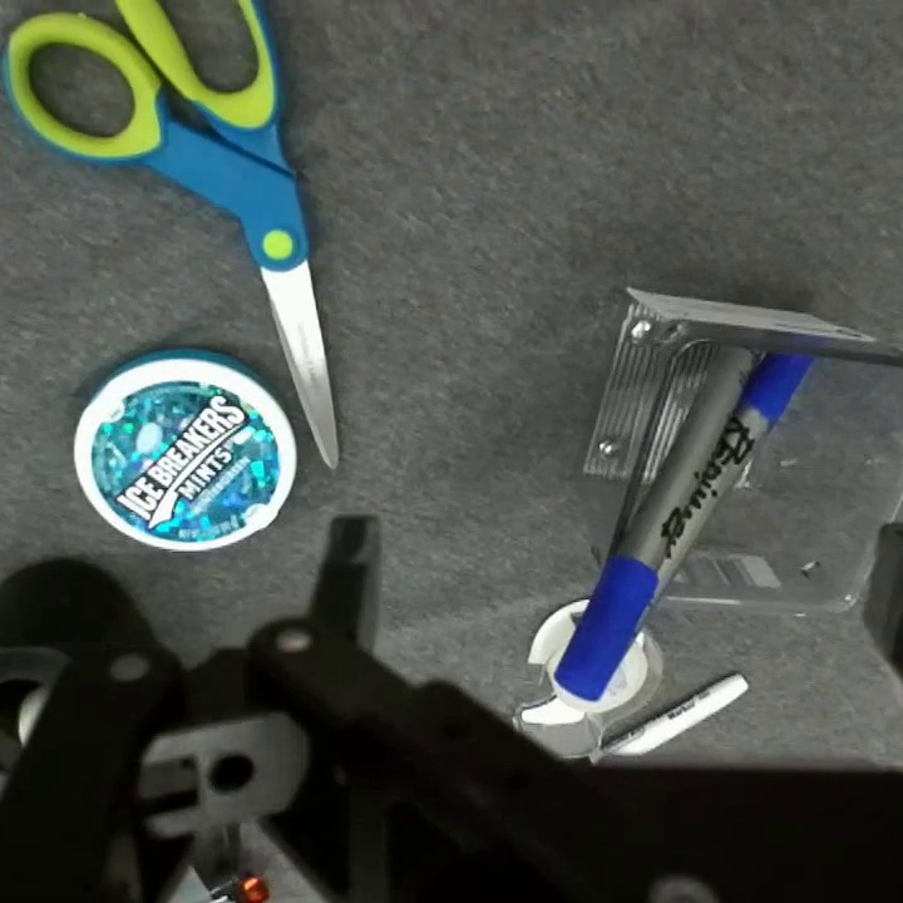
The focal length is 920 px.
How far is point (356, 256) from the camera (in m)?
0.326
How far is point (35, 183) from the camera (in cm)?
29.8
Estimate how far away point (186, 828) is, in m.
0.111
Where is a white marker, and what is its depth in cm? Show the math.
Position in the image: (638, 741)
Edges: (614, 754), (745, 681)
Span in the image = sqrt((745 - 614)^2 + (754 - 681)^2) = 150 px
Physical span ≈ 7.4 cm
Depth = focal length * physical span / span in the image = 920 * 7.4 / 150 = 45.4 cm
